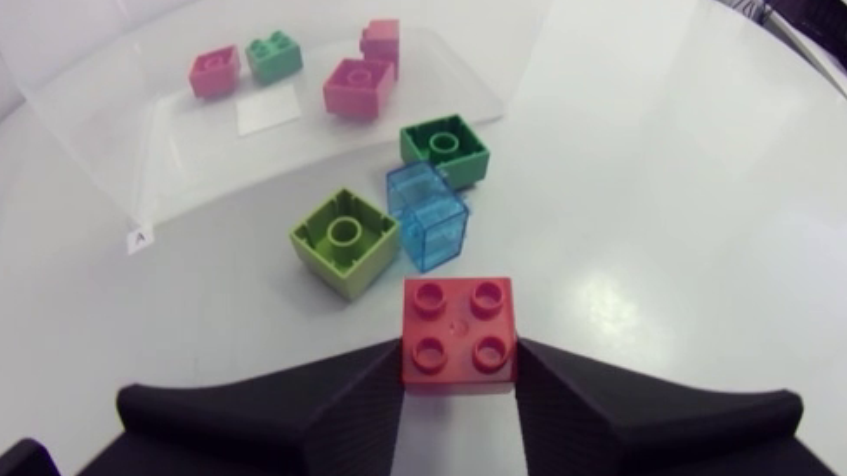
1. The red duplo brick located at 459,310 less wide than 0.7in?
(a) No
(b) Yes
(a)
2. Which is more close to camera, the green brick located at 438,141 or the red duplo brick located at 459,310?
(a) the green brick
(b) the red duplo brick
(b)
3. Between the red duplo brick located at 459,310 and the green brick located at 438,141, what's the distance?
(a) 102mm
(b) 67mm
(a)
